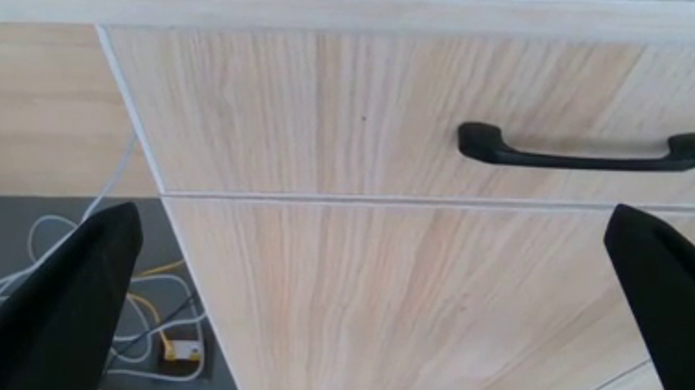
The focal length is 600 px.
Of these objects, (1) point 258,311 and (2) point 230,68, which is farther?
(1) point 258,311

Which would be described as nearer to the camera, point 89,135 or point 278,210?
point 278,210

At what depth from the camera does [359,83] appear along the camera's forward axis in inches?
10.72

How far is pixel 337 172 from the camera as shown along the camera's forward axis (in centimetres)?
32.9

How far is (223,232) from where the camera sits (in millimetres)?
381

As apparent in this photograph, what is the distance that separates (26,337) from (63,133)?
37.66 inches

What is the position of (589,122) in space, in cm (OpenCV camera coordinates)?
(11.5, -3.4, 29.8)

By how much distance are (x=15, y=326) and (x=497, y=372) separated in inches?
24.37

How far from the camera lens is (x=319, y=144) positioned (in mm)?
308

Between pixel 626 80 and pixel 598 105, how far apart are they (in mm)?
18

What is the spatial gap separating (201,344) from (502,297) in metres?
0.65

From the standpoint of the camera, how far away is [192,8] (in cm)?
23.4

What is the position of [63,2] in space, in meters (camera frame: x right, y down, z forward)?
(-0.105, -0.071, 0.230)

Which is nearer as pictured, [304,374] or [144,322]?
[304,374]

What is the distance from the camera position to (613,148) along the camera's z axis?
315 millimetres

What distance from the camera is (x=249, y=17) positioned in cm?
23.7

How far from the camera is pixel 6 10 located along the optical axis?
23.1 centimetres

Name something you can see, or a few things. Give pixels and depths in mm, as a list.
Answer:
- drawers (353, 309): 490 mm
- black handle (587, 162): 296 mm
